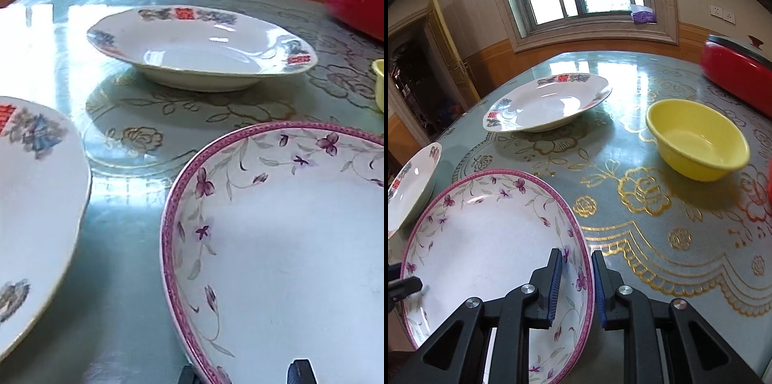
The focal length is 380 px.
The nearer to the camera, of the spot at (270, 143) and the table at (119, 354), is the table at (119, 354).
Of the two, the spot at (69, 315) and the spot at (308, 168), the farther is the spot at (308, 168).
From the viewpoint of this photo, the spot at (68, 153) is 0.16 metres away.
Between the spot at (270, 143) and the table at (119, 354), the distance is 0.13 metres.
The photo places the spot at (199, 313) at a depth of 0.13 metres.
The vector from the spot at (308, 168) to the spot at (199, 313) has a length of 0.11 metres.
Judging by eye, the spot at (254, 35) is 0.37 metres from the camera.
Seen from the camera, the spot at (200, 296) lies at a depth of 0.14 metres.
